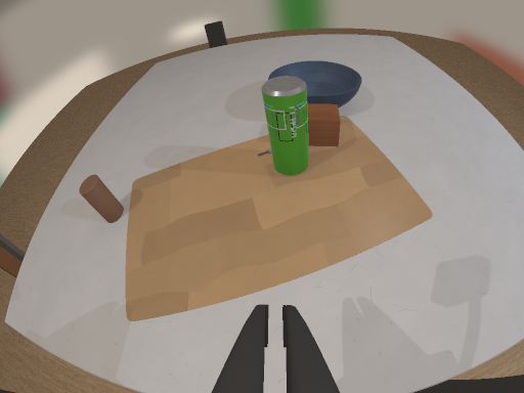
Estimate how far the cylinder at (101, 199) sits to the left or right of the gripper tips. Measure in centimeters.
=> left by 25.4 centimeters
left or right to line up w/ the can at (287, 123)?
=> right
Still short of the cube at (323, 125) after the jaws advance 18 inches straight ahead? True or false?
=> false
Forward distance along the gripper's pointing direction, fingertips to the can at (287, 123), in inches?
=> 7.7 inches
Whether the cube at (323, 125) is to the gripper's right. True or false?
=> true
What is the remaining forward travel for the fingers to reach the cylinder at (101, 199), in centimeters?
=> 17.2 centimeters
